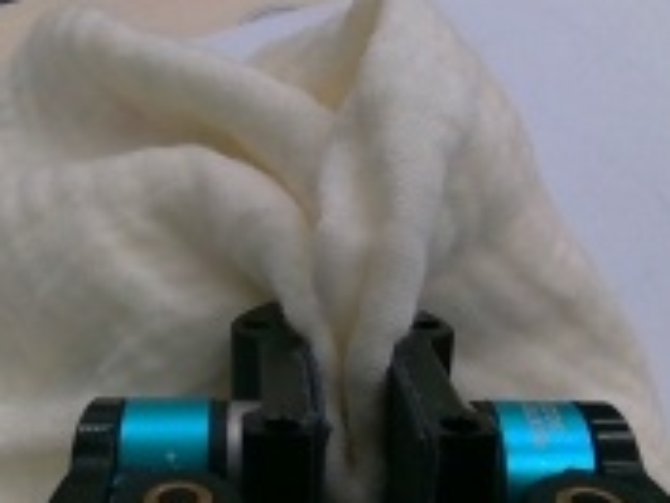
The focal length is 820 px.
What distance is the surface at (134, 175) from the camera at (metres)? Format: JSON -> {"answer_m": 0.114}
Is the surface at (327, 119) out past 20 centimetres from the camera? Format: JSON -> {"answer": false}
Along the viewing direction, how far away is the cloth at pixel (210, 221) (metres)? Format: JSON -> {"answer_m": 0.108}
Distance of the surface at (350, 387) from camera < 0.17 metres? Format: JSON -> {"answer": true}
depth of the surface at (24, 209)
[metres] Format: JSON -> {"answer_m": 0.117}
